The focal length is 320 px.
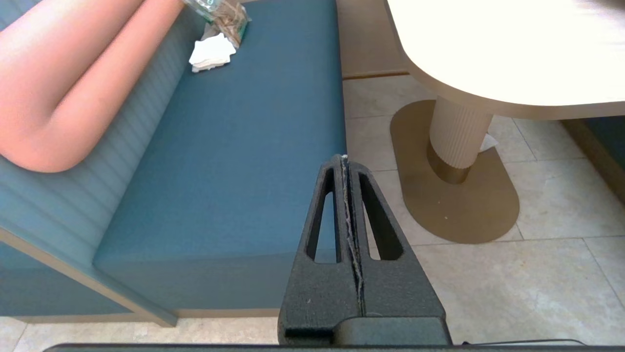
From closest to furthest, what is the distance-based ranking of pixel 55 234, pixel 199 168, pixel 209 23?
pixel 55 234, pixel 199 168, pixel 209 23

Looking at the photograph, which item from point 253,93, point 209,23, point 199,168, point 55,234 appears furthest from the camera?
point 209,23

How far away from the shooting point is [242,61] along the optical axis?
1008 millimetres

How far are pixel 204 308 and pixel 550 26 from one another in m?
0.930

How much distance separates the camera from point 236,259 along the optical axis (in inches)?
22.68

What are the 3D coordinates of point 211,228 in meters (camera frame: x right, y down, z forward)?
(-0.198, 0.097, 0.609)

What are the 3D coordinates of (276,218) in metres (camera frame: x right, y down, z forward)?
(-0.074, 0.077, 0.611)

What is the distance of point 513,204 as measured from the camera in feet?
3.571

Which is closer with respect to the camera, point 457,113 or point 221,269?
point 221,269

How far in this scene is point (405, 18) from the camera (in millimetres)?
481

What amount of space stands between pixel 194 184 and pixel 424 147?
3.089ft

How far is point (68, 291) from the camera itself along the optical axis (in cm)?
71.7

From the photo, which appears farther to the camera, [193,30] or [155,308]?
[193,30]

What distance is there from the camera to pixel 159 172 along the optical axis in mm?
731

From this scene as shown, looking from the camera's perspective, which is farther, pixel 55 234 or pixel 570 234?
pixel 570 234

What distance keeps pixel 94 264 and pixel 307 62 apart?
74.3cm

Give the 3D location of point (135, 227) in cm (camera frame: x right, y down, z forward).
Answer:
(-36.2, 9.9, 63.3)

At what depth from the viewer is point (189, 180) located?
701 millimetres

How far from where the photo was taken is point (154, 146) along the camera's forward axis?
794mm

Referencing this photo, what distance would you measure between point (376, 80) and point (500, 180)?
0.771 meters

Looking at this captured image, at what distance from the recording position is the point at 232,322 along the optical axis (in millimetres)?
920

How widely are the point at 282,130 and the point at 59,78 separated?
435mm

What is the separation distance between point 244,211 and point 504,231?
867 millimetres
